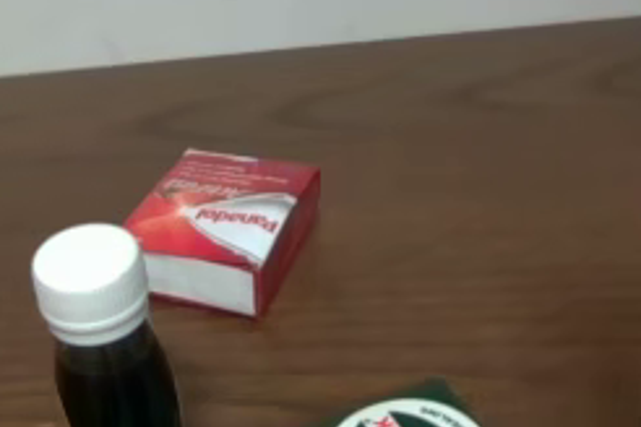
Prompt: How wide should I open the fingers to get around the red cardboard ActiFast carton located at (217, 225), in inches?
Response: 3.0 inches.

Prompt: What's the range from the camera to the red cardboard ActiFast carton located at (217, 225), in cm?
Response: 37.2 centimeters.

